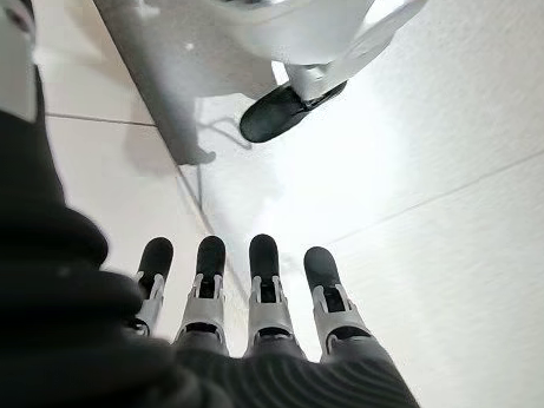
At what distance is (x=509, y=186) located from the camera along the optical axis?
63.4 centimetres

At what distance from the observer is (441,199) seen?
2.081ft

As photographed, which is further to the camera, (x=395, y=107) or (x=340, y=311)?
(x=395, y=107)

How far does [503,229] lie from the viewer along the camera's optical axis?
2.120ft

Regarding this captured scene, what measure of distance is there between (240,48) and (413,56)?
0.268 meters

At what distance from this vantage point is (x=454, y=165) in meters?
0.625

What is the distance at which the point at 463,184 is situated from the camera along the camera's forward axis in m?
0.631

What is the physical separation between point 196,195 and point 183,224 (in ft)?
0.547

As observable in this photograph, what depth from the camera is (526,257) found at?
655mm

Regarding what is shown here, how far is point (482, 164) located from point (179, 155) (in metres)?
0.478

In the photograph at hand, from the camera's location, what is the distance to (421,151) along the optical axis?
619mm

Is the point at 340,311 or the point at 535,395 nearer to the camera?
the point at 340,311

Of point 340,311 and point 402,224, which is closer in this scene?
point 340,311

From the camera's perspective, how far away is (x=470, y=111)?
0.610 metres

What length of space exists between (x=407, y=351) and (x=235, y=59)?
55.5 centimetres

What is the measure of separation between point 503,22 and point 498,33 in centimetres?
1.6

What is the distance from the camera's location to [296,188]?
62.0 cm

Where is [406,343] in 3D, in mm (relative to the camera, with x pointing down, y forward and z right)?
(225, 665, 215)

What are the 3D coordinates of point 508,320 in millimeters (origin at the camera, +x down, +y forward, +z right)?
(181, 668, 370)

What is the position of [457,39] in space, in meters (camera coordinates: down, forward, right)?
(-0.252, 0.588, 0.277)

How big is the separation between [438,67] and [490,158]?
163 mm
